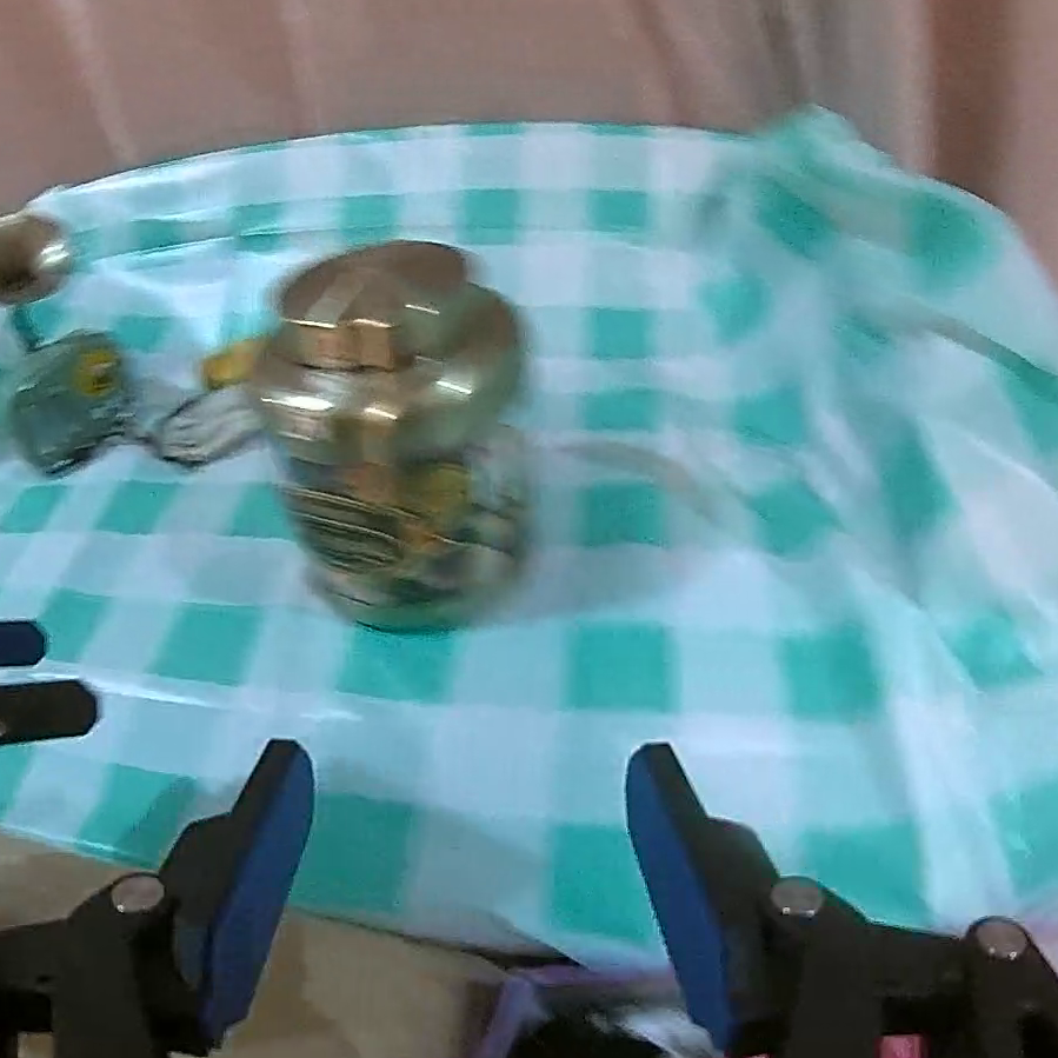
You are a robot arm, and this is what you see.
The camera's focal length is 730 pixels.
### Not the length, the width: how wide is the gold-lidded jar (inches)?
~4.4 inches.

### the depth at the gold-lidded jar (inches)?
~11.4 inches.

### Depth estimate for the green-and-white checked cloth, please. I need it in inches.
~14.2 inches.

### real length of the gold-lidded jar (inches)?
~7.6 inches.

